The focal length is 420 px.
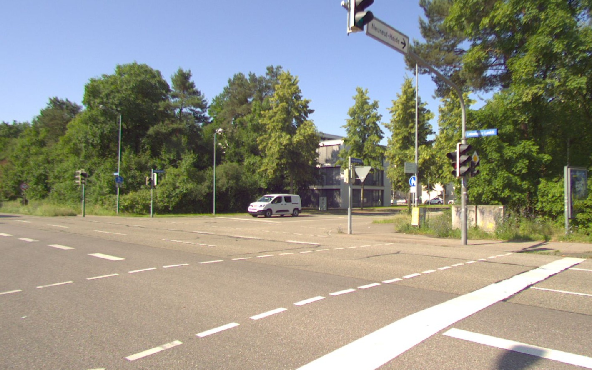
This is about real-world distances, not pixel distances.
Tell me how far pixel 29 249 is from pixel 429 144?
27.5 meters

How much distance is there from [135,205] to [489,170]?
2882 centimetres

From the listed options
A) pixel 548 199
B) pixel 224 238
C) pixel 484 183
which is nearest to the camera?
pixel 224 238

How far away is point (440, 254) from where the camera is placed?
10.9 meters

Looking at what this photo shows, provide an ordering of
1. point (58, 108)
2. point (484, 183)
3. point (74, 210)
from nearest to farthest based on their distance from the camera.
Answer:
point (484, 183)
point (74, 210)
point (58, 108)

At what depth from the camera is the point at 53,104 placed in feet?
186

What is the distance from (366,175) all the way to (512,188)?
253 inches

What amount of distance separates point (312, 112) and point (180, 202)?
577 inches

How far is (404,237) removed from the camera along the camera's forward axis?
1788 cm

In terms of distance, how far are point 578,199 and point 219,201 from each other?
3256 centimetres

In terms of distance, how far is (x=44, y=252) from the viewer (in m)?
10.8

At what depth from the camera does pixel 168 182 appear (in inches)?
1509

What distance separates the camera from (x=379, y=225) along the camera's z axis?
26.9 m

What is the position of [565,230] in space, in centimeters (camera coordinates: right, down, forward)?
(1055, 173, 1557)

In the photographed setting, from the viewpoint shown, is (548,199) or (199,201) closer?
(548,199)

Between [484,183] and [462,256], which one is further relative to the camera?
[484,183]

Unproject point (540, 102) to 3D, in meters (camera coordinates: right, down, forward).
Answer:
(12.07, -3.98, 19.66)

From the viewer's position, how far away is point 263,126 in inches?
1704

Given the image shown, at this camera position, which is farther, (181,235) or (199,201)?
(199,201)

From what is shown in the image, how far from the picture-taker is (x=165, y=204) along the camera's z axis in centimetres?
3732

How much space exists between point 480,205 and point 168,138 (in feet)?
134

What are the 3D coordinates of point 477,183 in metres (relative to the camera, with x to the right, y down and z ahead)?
(8.83, -0.06, 19.53)

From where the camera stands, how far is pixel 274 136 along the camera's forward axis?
37160mm
